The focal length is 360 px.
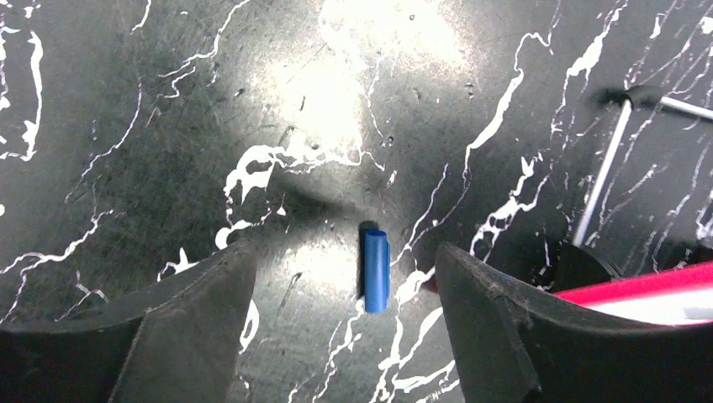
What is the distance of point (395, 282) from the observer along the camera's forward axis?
0.196 meters

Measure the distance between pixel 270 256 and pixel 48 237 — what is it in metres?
0.087

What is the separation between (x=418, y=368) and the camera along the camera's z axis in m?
0.218

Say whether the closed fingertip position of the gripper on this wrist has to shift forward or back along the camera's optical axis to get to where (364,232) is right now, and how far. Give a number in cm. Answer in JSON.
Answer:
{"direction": "forward", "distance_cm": 3.3}

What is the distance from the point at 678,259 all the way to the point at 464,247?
204 millimetres

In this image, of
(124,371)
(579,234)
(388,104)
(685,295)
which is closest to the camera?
(124,371)

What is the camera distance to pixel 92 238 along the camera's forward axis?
14.4cm

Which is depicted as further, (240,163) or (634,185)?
(634,185)

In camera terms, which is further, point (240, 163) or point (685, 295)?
point (240, 163)

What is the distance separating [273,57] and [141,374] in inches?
4.87

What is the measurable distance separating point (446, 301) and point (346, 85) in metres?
0.101

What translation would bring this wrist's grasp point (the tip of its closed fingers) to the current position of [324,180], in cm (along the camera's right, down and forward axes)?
(-1.0, -2.9, 2.0)

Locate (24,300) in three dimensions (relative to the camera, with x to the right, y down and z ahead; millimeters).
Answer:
(-129, 38, 142)

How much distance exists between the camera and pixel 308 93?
158 mm

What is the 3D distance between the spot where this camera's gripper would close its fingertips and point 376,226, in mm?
39

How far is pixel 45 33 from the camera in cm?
12.4

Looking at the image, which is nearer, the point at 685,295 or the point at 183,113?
the point at 685,295

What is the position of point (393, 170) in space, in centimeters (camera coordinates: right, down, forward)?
(2.1, -1.7, 17.9)

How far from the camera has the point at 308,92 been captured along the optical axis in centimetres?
15.8

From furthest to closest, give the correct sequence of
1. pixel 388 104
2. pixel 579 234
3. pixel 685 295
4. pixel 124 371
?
pixel 579 234
pixel 388 104
pixel 685 295
pixel 124 371

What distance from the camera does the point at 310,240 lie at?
17.5 centimetres

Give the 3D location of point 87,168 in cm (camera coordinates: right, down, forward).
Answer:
(-10.1, -1.4, 13.8)

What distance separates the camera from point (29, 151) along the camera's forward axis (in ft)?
0.430

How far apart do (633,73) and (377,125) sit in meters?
0.169

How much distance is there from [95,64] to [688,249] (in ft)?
1.294

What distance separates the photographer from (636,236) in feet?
0.835

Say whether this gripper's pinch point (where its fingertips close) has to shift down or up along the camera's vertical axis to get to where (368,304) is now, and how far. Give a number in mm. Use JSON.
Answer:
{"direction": "down", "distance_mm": 33}
